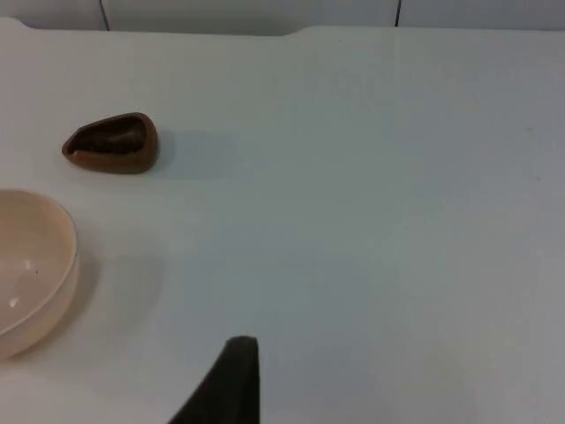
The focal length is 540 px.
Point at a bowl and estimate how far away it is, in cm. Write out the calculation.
Pixel: (38, 233)
Edges: (39, 194), (39, 340)
Size in pixels = 340 - 194 = 146 px
Actual size ~ 11.6 cm
Distance from the camera = focal length * actual size / size in pixels = 540 * 11.6 / 146 = 42.9 cm
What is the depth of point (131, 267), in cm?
47.3
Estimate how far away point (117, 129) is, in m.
0.557
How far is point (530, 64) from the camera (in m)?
0.655
